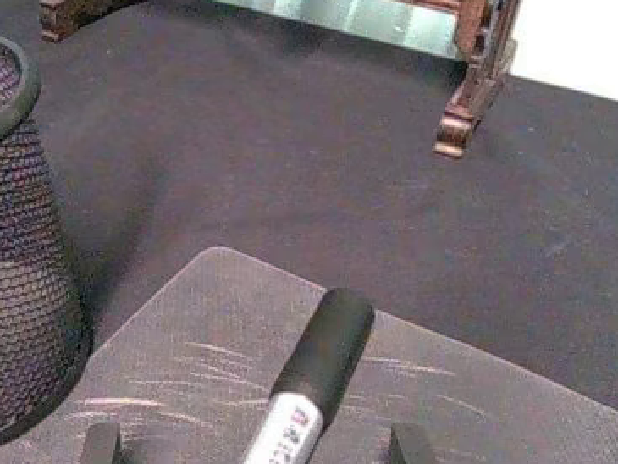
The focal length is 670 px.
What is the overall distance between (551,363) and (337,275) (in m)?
0.078

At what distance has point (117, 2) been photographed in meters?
0.434

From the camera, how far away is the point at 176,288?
0.792ft

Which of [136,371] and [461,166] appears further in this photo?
[461,166]

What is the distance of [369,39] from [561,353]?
252 millimetres

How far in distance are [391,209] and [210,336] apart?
0.103 metres

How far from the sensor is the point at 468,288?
25.5 cm

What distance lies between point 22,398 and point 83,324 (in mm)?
37

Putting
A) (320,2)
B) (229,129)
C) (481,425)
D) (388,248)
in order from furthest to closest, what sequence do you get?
(320,2)
(229,129)
(388,248)
(481,425)

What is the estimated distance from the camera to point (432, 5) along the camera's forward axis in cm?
33.7

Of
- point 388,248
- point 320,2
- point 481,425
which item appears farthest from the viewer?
point 320,2

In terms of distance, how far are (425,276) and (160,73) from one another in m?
0.202

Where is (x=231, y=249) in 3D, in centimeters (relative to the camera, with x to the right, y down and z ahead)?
(-3.1, 0.7, 26.1)

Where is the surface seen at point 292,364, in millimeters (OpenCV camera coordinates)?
(-5, 39, 197)

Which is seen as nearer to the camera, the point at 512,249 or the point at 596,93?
the point at 512,249

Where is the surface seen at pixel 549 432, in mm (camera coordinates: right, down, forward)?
(71, 60, 207)

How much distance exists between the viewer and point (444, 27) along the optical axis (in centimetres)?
40.6

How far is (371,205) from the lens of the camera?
0.290m

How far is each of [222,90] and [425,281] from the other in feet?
0.556

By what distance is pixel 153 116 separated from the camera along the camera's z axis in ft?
1.105

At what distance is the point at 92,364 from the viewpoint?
0.691 feet

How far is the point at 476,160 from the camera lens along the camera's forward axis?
0.323 m

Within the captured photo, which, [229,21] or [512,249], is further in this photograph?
[229,21]
